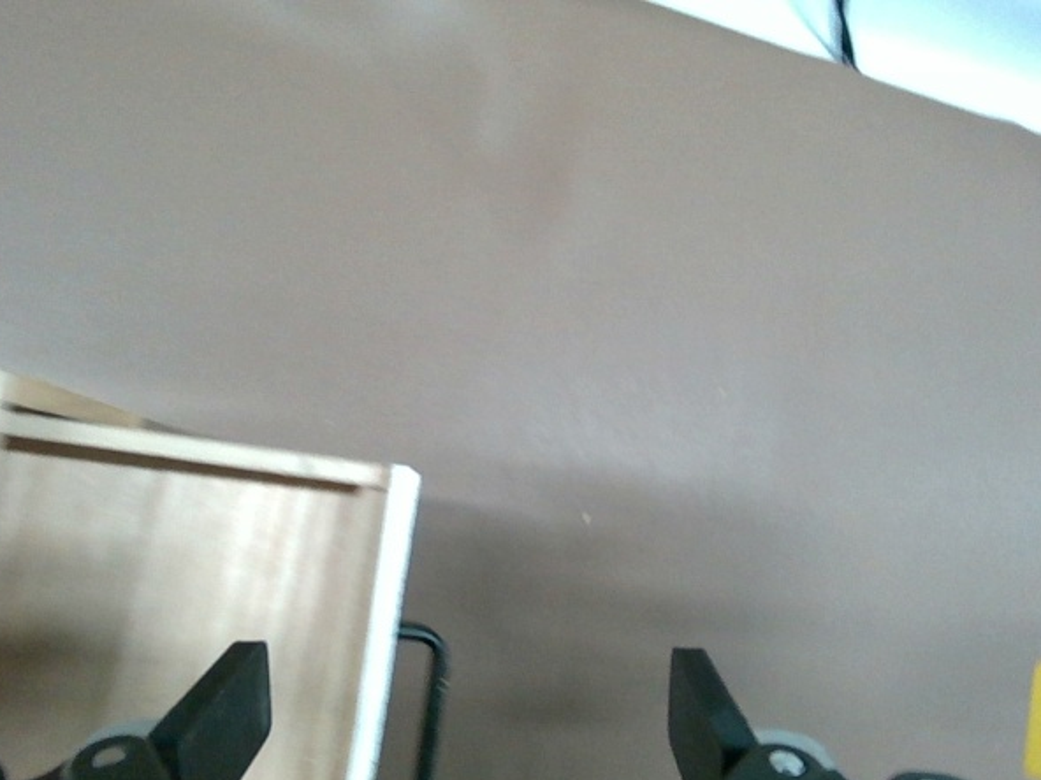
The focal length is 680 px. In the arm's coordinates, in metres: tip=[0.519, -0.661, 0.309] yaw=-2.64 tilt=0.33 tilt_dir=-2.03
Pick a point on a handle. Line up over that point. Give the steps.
Handle: at (429, 726)
Where the gripper would land: (374, 567)
Gap right in the image: about 0.036 m
Gap up in the image: about -0.109 m
Image right, in the arm's axes = (cos(yaw), sin(yaw)) = (cos(-2.64), sin(-2.64)) = (-0.877, -0.481)
Image up, in the arm's axes = (-sin(yaw), cos(yaw)) = (0.481, -0.877)
Move = gap right * image right + gap up * image up = 0.036 * (-0.877, -0.481) + (-0.109) * (0.481, -0.877) = (-0.084, 0.078) m
New position = tip + move = (0.519, -0.661) + (-0.084, 0.078) = (0.435, -0.583) m
Length of the move = sqrt((-0.084)^2 + 0.078^2) = 0.115 m
Lined up before the move (within 0.02 m)? 0.115 >= 0.02, so no
